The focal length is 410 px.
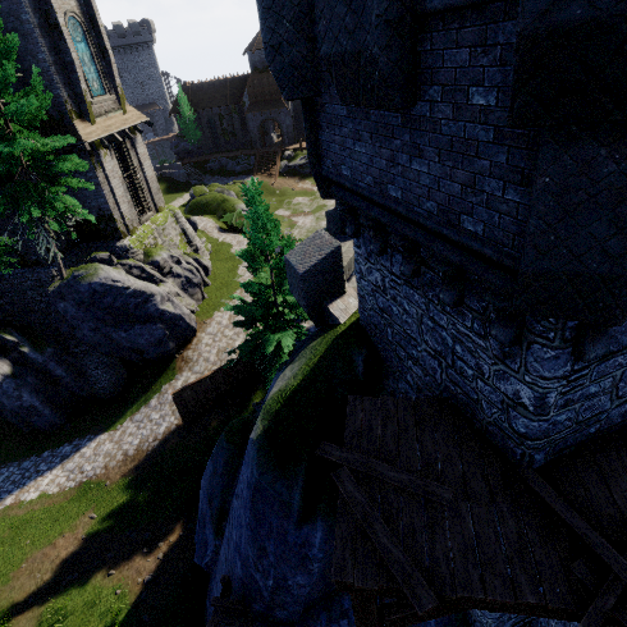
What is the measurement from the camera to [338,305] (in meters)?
10.9

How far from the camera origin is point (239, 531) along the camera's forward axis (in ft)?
30.6

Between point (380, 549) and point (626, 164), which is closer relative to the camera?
point (626, 164)

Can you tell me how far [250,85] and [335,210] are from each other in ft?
163

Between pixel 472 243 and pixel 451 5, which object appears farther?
pixel 472 243

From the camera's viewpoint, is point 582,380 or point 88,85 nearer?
point 582,380

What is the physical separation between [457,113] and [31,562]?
22262mm

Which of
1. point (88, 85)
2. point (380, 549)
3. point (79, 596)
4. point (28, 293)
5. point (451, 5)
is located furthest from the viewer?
point (28, 293)

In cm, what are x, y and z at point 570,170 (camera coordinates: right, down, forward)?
(192, -108, 318)

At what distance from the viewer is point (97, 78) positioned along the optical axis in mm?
22452

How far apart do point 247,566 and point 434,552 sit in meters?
5.57

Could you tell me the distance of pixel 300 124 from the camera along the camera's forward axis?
58519mm

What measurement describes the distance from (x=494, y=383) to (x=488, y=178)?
9.56 feet

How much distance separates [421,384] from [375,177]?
391cm

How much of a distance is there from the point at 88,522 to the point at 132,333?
9.17 metres

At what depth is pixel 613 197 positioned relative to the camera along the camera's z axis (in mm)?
3176

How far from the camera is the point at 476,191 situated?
413 cm

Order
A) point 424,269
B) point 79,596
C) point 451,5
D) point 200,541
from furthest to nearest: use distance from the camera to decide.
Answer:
point 79,596
point 200,541
point 424,269
point 451,5

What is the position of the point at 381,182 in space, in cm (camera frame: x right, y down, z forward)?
(94, -184, 577)

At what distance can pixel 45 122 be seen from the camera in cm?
2075

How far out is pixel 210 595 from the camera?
13288 millimetres

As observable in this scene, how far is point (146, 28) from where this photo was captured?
65564mm

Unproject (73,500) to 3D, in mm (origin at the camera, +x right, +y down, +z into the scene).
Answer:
(-11485, 8918, 18967)
